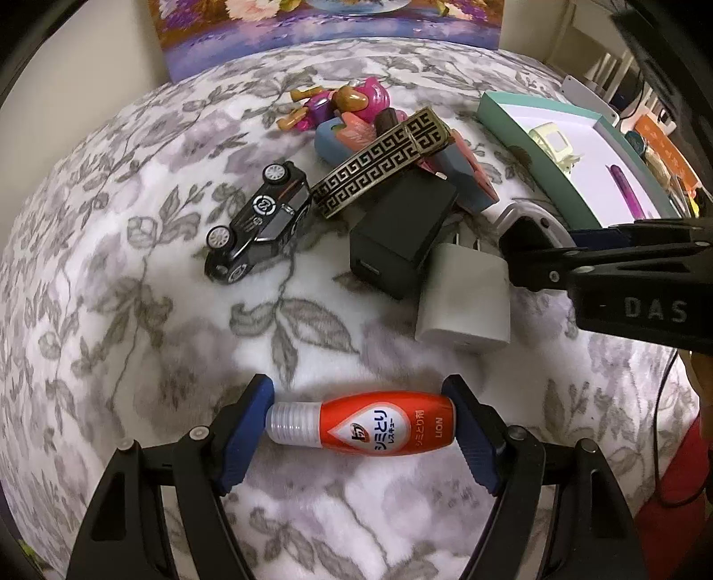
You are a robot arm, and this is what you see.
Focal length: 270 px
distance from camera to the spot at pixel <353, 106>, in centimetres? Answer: 15.3
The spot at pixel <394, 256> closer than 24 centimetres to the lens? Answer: yes
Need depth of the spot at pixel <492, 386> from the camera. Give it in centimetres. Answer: 12.1
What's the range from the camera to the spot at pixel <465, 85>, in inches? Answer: 8.6
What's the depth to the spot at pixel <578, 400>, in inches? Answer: 4.6
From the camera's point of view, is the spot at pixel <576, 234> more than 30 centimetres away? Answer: no
